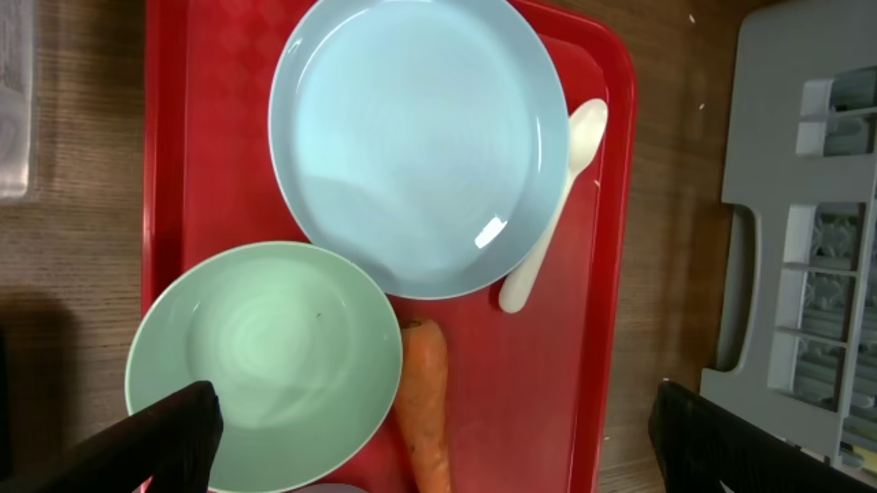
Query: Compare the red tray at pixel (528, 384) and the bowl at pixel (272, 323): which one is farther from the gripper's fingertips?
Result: The red tray.
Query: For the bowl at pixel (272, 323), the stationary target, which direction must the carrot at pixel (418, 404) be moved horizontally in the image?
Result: Left.
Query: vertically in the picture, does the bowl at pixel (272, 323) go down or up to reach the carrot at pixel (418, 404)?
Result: Down.
